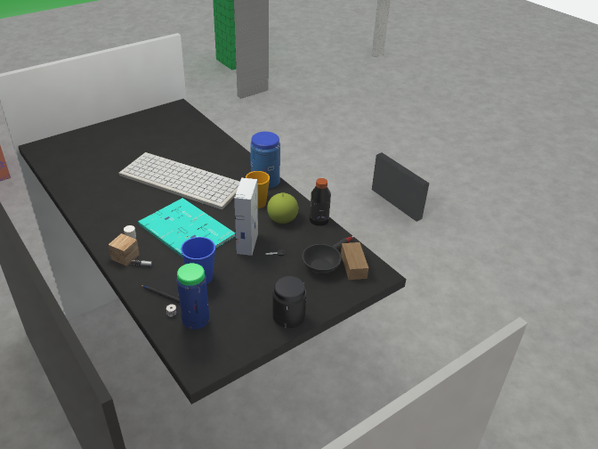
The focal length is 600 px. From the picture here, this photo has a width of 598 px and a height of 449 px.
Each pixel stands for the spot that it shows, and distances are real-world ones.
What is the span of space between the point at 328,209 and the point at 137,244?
19.86 inches

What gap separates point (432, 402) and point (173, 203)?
893mm

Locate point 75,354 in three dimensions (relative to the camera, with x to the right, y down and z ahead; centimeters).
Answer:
(-41.7, 24.1, 110.6)

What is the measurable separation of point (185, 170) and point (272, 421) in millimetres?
921

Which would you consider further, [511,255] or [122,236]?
[511,255]

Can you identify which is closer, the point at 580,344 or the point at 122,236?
the point at 122,236

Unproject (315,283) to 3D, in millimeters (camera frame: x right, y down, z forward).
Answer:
(39, 143, 1449)

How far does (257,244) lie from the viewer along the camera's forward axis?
1.555m

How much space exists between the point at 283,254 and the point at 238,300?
0.627ft

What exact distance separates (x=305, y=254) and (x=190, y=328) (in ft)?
1.143

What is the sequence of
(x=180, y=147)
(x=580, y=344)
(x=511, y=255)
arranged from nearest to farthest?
(x=180, y=147), (x=580, y=344), (x=511, y=255)

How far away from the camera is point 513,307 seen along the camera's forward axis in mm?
2537

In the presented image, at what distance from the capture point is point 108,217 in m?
1.621

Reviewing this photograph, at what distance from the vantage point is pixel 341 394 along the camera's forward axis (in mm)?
2168

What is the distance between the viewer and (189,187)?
171.4 cm

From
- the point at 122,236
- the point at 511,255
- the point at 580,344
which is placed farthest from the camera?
the point at 511,255

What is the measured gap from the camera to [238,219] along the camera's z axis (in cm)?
145.2

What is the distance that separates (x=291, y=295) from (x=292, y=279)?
4.9 cm

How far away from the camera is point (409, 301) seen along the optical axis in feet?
8.345

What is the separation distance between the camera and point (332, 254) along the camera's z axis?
1.509 m

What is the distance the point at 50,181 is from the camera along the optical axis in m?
1.746

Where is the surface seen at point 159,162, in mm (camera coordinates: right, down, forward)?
(-423, -188, 1811)
